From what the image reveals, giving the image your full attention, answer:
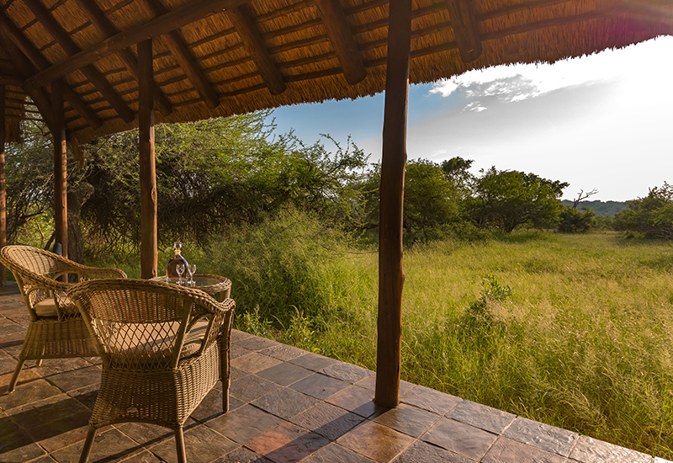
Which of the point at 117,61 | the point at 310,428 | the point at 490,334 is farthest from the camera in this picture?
the point at 117,61

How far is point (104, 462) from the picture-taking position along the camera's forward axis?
5.69 ft

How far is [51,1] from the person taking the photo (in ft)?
13.4

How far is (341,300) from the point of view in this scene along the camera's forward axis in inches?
202

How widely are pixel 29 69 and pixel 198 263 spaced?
12.3 ft

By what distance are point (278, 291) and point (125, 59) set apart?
10.8 feet

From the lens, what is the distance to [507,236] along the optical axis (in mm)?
16953

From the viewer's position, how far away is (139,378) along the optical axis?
172 centimetres

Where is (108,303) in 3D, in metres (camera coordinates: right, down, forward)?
(-0.98, 0.31, 1.67)

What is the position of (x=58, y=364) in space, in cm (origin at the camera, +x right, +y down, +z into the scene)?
(-203, 97, 285)

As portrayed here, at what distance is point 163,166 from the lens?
28.3 ft

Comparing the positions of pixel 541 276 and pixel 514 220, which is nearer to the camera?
pixel 541 276

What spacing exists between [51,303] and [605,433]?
3585 mm

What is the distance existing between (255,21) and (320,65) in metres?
0.68

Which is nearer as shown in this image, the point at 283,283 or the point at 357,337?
the point at 357,337

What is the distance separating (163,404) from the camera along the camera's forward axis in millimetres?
1708

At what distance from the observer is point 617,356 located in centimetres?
306

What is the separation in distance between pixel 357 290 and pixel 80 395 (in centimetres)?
356

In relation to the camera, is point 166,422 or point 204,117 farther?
point 204,117

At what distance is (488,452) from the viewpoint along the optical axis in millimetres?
1812

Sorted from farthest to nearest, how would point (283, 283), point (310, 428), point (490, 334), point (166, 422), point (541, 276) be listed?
point (541, 276) → point (283, 283) → point (490, 334) → point (310, 428) → point (166, 422)

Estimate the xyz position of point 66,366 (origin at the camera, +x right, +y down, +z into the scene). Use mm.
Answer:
(-1951, 974, 2812)

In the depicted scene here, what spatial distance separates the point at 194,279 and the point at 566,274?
706 cm
